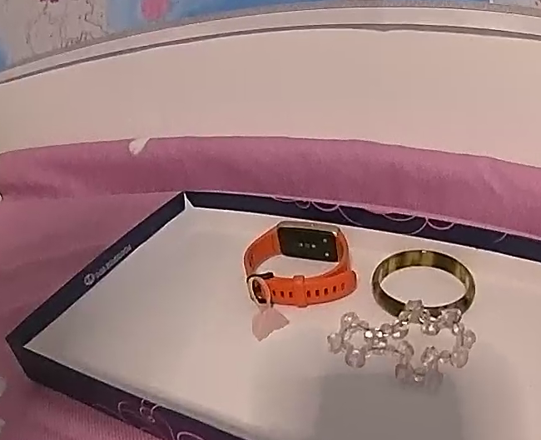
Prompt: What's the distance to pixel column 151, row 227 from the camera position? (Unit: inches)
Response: 14.6 inches

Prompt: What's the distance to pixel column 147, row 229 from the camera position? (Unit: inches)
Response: 14.5 inches

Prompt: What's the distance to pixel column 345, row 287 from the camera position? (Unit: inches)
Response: 11.5 inches

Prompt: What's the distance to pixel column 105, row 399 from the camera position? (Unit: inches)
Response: 9.0 inches

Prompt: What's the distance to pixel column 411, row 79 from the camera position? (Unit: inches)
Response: 14.3 inches

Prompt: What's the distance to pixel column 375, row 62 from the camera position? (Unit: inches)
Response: 14.6 inches

